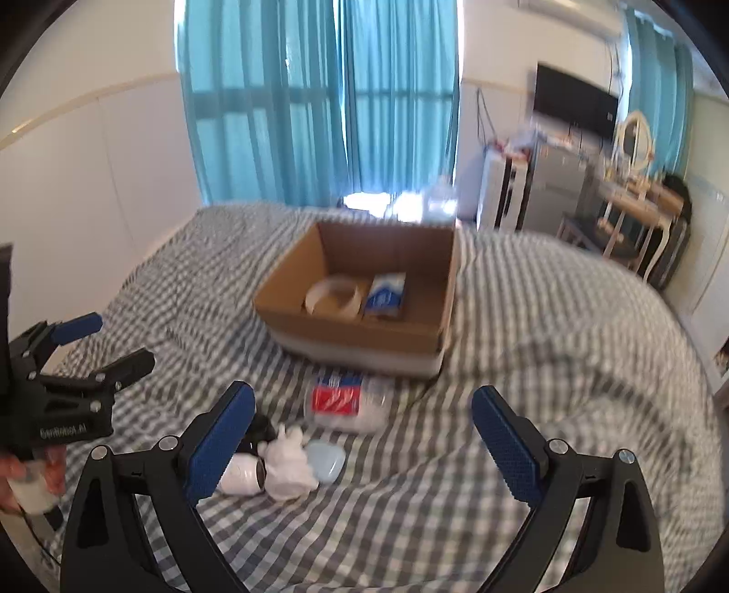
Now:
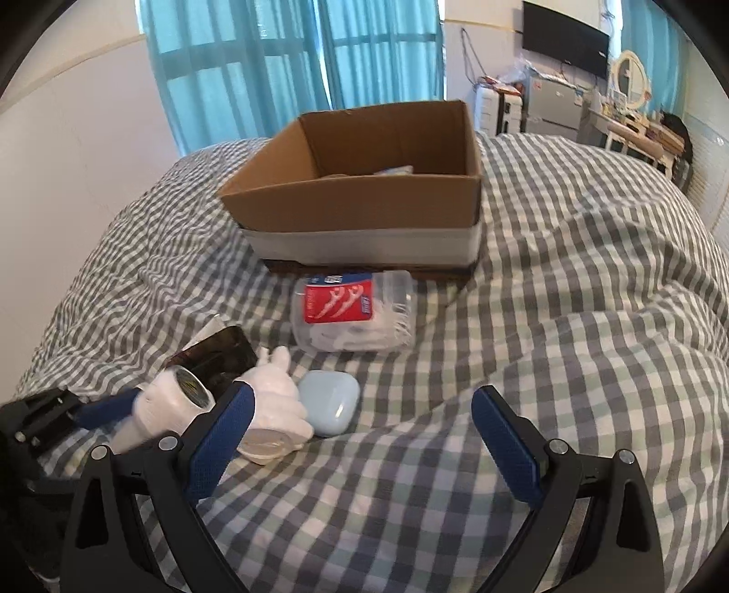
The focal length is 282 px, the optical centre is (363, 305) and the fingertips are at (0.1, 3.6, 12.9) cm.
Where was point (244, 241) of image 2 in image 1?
[265, 324]
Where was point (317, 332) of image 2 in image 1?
[319, 416]
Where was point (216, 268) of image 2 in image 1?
[241, 344]
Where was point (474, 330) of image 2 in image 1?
[428, 426]
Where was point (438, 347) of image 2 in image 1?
[401, 434]
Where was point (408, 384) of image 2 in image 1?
[377, 457]
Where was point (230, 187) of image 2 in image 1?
[258, 296]
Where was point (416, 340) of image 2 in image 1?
[387, 425]
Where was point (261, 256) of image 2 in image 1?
[278, 342]
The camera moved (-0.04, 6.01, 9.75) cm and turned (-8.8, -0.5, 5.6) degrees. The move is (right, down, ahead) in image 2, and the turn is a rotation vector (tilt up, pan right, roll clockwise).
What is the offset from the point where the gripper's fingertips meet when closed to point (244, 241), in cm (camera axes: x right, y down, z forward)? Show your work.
Match in image 1: (265, 324)
Lens distortion: too large to triangulate
Estimated depth ≈ 32.1 cm
Right of the camera ≈ -14.8 cm
Down from the camera ≈ -8.0 cm
Offset = (right, down, depth) − fingertips = (-14.8, -8.0, 32.1) − (0.1, 3.6, 12.9) = (-14.9, -11.6, 19.2) cm
Between the fingers? no
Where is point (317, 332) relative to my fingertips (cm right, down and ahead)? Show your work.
Match in image 1: (319, 416)
Lens distortion: too large to triangulate
Estimated depth ≈ 20.6 cm
Right of the camera = (x − centre x) × depth / focal length = (317 − 363) × 20.6 / 282 = -3.4 cm
Down from the camera = (y − centre y) × depth / focal length = (332 − 305) × 20.6 / 282 = 2.0 cm
Offset = (right, down, depth) − fingertips = (-3.4, 2.0, 20.6) − (0.1, 3.6, 12.9) = (-3.5, -1.6, 7.7) cm
Between the fingers? no
